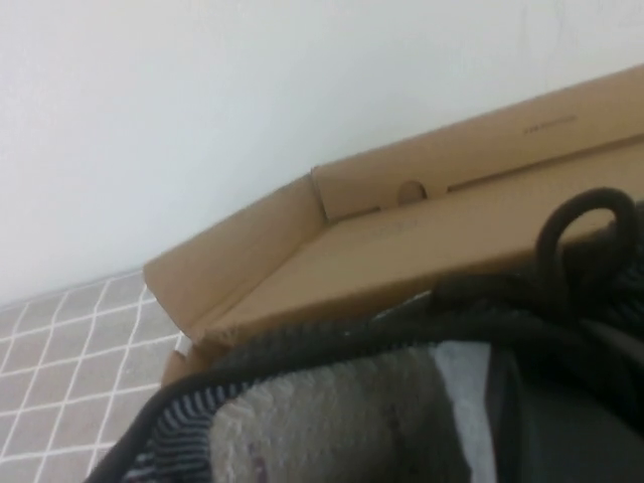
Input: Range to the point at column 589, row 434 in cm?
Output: Approximately 7.6 centimetres.
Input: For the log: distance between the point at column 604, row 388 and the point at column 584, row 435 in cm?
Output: Approximately 1.8 centimetres.
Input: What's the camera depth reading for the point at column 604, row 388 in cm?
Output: Approximately 9.1 centimetres.
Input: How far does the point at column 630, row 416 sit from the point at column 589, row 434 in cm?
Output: Approximately 1.4 centimetres.
